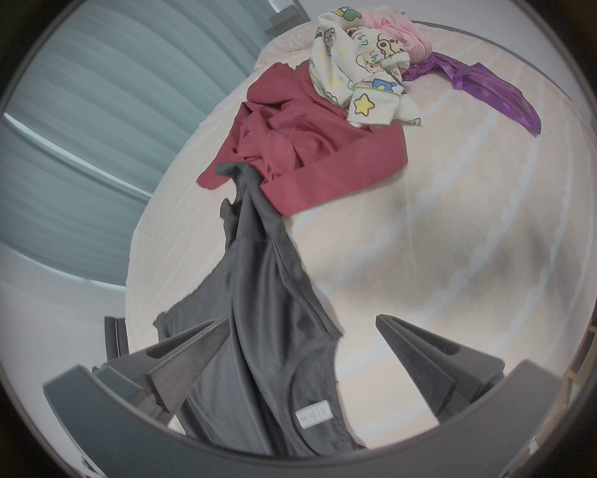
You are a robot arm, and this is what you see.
* **more distant of point <349, 191> / point <238, 231>:** point <238, 231>
* **point <275, 181> camera depth:** 163mm
* **point <392, 185> behind point <434, 258> (depth):** 35mm
* **point <244, 321> z-depth:** 157mm
* **point <168, 317> range from camera:** 288mm
* **estimated 3D distance, point <275, 181> to point <392, 185>:** 123mm
* **point <244, 321> distance from point <238, 231>:** 104mm
* **measured distance point <168, 317> to point <434, 258>:** 484mm
